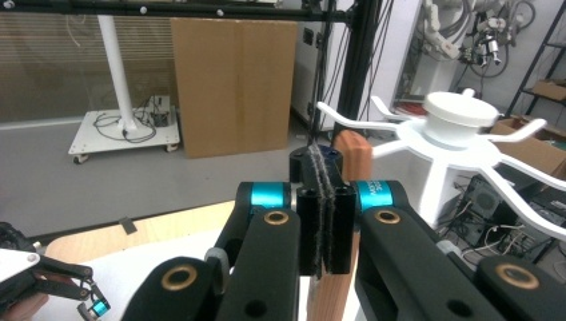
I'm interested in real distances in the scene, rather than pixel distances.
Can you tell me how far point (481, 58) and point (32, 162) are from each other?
3409 millimetres

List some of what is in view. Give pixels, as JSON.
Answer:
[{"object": "brown wooden handle", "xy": [351, 155]}]

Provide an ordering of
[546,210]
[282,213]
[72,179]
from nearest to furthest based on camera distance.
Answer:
[282,213], [546,210], [72,179]

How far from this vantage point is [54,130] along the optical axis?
2167 mm

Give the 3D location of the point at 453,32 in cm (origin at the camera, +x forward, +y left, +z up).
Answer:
(238.2, -140.4, 104.7)

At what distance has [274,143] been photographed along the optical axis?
2.153 m

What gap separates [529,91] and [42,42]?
3.758m

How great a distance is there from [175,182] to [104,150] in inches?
21.44

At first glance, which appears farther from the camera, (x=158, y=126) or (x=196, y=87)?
(x=158, y=126)

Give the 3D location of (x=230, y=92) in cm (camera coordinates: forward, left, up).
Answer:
(182.9, 33.5, 41.9)

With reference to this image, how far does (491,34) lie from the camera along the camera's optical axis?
7.870 feet

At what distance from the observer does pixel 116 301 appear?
1.551ft

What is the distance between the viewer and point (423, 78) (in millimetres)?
2709

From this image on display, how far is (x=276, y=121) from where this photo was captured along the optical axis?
2.058 m

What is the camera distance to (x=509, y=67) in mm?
2603

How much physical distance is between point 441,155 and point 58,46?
2658 mm

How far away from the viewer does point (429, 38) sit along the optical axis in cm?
235.6

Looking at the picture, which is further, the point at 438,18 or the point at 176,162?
the point at 438,18
